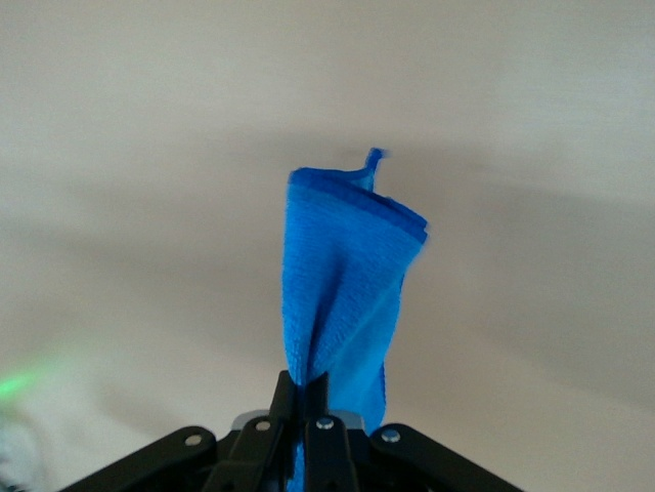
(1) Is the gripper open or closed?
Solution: Closed on the cloth
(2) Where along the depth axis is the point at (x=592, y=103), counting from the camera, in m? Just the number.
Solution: 0.290
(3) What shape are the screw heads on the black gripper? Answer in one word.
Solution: Round
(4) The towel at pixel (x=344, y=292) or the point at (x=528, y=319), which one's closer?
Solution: towel at pixel (x=344, y=292)
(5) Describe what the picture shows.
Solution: A black gripper is holding up a piece of blue cloth in front of a plain, pale background, with a green glow at the left edge.
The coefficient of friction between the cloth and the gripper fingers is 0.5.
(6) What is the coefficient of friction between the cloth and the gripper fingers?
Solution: The coefficient of friction is 0.5.
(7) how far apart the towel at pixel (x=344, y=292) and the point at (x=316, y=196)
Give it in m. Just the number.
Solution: 0.037
